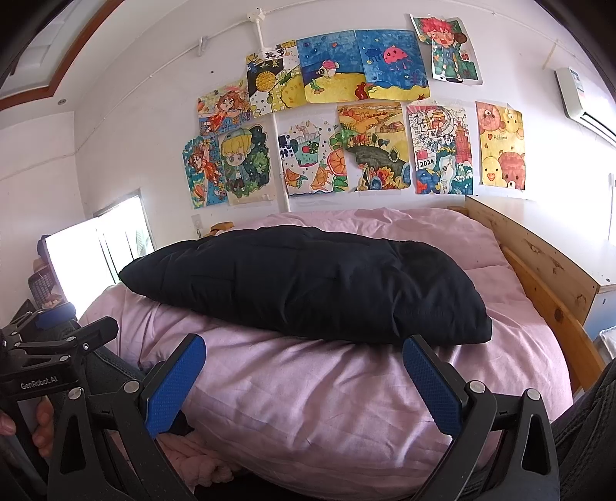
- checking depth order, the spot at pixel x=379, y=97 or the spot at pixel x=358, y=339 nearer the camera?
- The spot at pixel x=358, y=339.
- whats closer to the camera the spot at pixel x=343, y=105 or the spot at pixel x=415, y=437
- The spot at pixel x=415, y=437.
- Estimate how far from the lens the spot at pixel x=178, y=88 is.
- 32.5 inches.
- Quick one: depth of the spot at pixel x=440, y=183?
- 30.4 inches.
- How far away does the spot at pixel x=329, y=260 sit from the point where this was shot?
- 9.3 inches.
